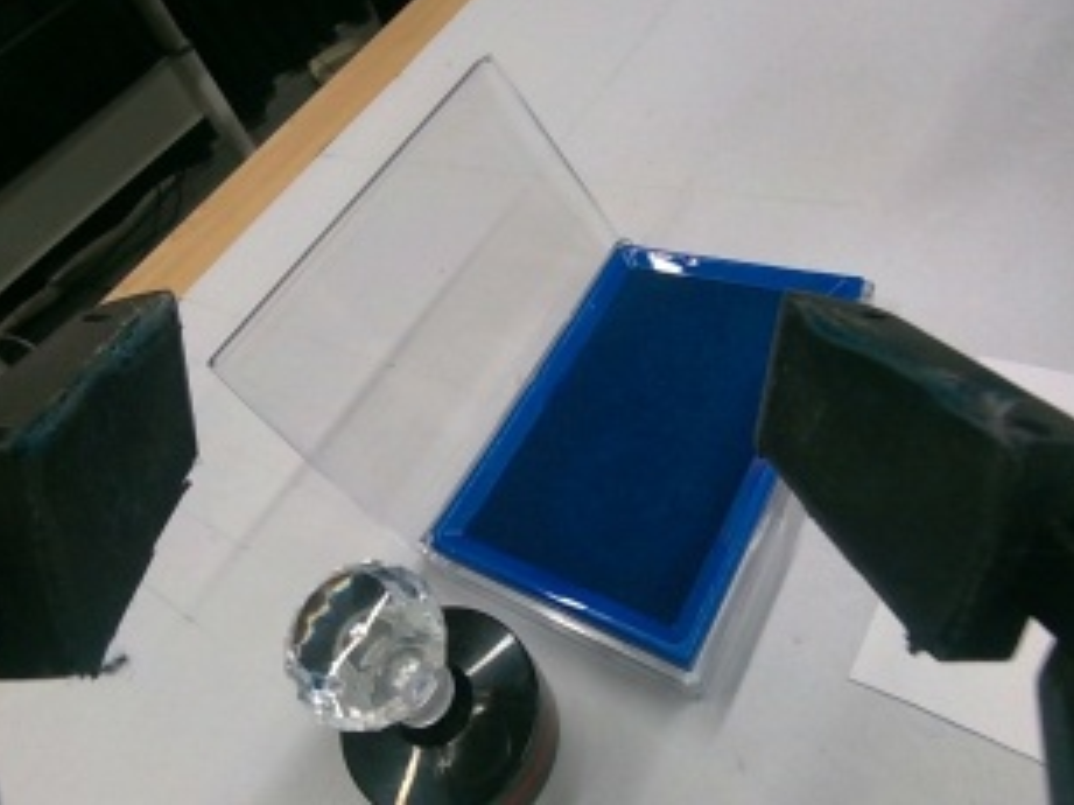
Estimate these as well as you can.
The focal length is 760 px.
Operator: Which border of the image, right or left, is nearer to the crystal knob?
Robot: left
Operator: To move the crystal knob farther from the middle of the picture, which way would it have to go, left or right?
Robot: left
